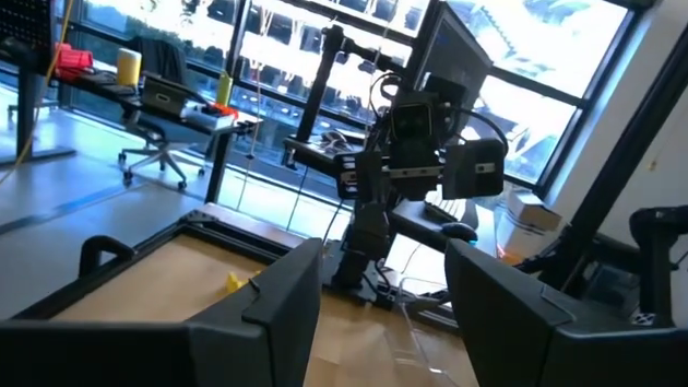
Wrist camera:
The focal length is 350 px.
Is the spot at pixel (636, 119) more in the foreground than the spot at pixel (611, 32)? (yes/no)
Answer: Yes
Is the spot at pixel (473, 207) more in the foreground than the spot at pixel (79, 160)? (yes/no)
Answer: Yes
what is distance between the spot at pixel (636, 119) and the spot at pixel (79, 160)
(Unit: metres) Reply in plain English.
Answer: About 3.47 metres.
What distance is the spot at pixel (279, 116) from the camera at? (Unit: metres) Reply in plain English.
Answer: It's roughly 3.43 metres from the lens.
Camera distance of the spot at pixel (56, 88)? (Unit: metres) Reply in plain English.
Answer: Looks like 3.50 metres.
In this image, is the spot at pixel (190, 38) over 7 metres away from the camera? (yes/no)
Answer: No
